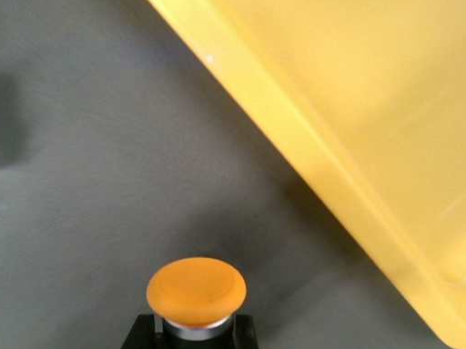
I need the width of the orange-yellow-capped button near (196, 291). Use mm.
39
Now find how far the orange-yellow-capped button near (196, 291) is from the yellow tray near (372, 91). Use mm.
118
